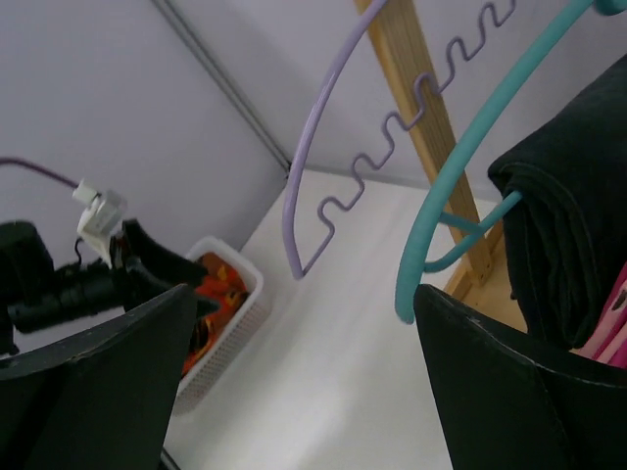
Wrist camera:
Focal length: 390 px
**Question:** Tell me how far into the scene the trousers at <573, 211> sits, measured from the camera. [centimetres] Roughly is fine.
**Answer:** 23 centimetres

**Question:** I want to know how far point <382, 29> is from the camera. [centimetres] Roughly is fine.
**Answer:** 30 centimetres

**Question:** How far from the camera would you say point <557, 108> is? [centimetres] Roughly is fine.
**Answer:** 50 centimetres

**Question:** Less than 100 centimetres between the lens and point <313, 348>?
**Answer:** yes

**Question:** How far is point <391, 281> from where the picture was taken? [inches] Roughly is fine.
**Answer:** 28 inches

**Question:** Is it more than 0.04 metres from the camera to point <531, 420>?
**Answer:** yes

